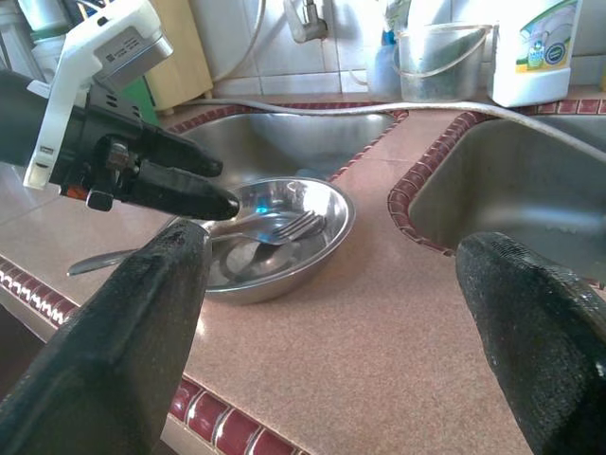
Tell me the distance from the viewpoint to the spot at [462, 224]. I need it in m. 0.491
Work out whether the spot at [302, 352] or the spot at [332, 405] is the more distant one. spot at [302, 352]
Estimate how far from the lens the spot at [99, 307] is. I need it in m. 0.062
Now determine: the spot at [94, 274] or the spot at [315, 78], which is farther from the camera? spot at [315, 78]
